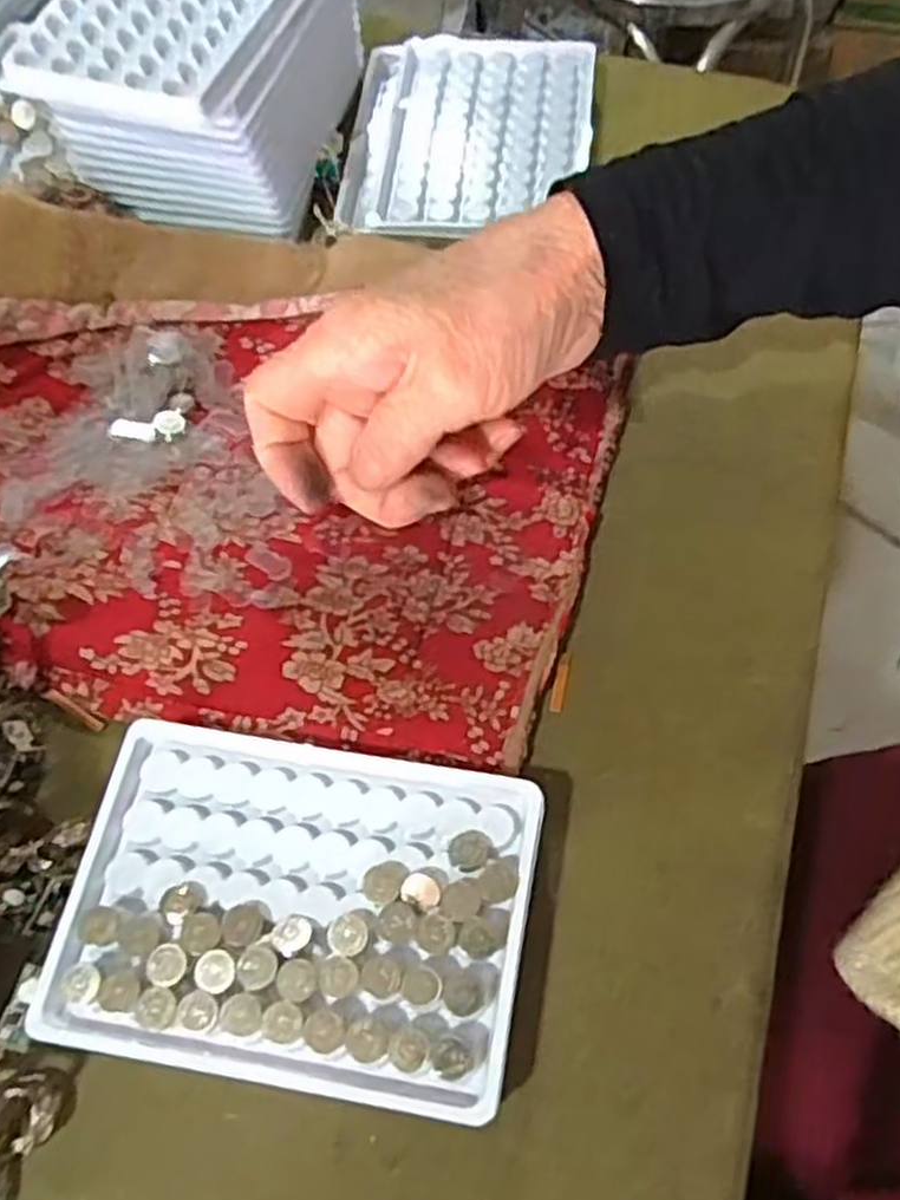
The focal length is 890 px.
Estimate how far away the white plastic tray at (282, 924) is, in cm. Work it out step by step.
Opposite edges: (71, 884), (522, 957)
Physical size ≈ 13.4 cm
Size in pixels = sqrt((522 - 71)^2 + (957 - 884)^2) = 457 px
Distance = focal length * physical size / size in pixels = 890 * 13.4 / 457 = 26.1 cm
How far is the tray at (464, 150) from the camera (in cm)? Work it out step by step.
Opposite edges: (350, 139), (593, 137)
Physical size ≈ 11.3 cm
Size in pixels = sqrt((593 - 350)^2 + (139 - 137)^2) = 243 px
Distance = focal length * physical size / size in pixels = 890 * 11.3 / 243 = 41.4 cm
